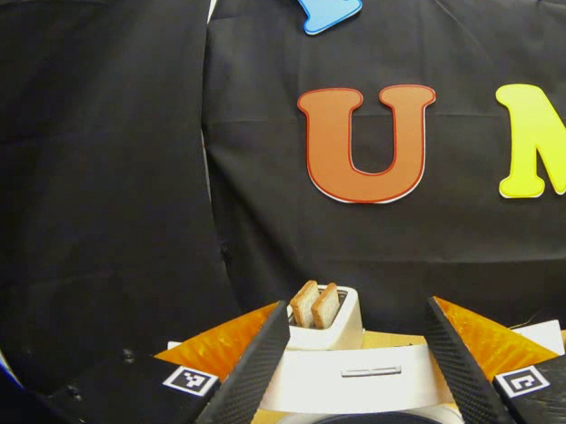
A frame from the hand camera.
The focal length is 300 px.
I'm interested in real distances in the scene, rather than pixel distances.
How far is it from the point at [390, 51] over to the point at [206, 359]?
=> Around 70.7 cm.
What's nearer the camera in this picture, the point at [448, 63] or the point at [418, 303]?
=> Should be the point at [448, 63].
Could you estimate how far the point at [371, 86] is from the camera?
=> Roughly 57.9 cm.
What is the distance between the point at [371, 86] and the point at [418, 303], measured point to point?
=> 61.0 cm
Estimate, in the real 3D scene, the distance from the point at [448, 63] to the point at [284, 188].
=> Approximately 51.4 cm.
